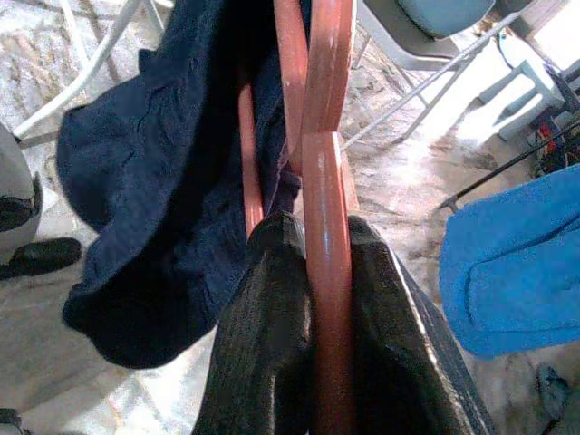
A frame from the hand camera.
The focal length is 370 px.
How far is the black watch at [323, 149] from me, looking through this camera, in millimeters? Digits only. Not in frame
Determine whether the spot at pixel [512, 245] or the spot at pixel [315, 310] is closer to the camera. spot at pixel [315, 310]
Estimate depth: the pink bar at [324, 236]. Answer in millimeters. Digits only. 66
